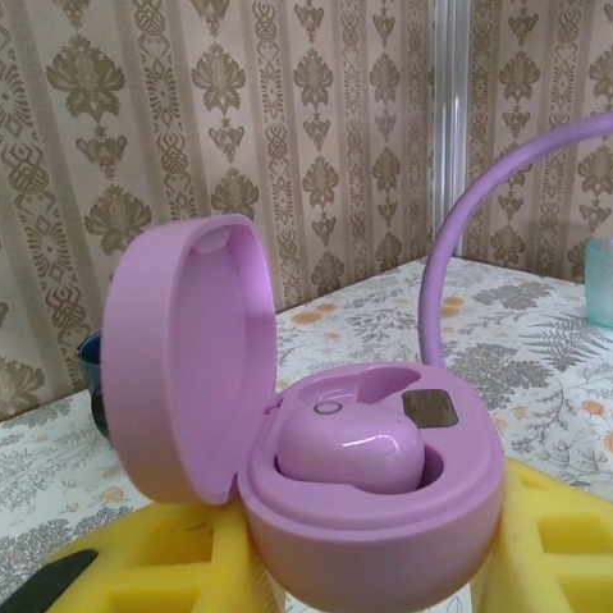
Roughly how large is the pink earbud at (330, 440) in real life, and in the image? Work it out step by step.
Physical span ≈ 2.0 cm
Endpoints: (281, 432), (423, 457)
Span in pixels = sqrt((423 - 281)^2 + (457 - 432)^2) = 144 px
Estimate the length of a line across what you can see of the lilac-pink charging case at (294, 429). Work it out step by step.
Physical span ≈ 5.8 cm
Endpoints: (110, 292), (477, 567)
Span in pixels = sqrt((477 - 110)^2 + (567 - 292)^2) = 459 px
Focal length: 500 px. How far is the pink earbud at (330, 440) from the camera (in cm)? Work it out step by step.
Depth = focal length * physical span / span in pixels = 500 * 2.0 / 144 = 6.9 cm
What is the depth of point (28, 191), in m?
0.451
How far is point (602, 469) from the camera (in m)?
0.377
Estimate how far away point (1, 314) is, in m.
0.457
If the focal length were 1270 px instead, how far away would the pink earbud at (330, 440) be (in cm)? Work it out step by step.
Depth = focal length * physical span / span in pixels = 1270 * 2.0 / 144 = 17.6 cm
